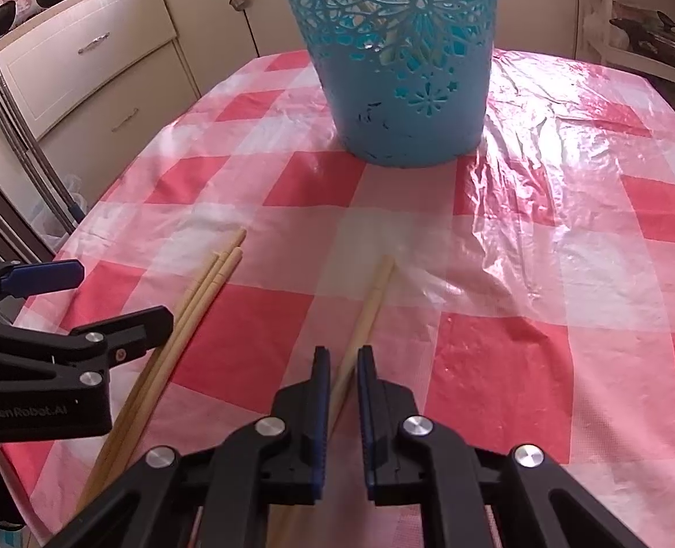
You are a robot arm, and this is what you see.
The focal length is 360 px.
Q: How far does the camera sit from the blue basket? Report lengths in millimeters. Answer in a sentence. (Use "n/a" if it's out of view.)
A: The blue basket sits 145 millimeters from the camera.
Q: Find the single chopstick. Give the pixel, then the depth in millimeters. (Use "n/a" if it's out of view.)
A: 371,301, 147 millimeters
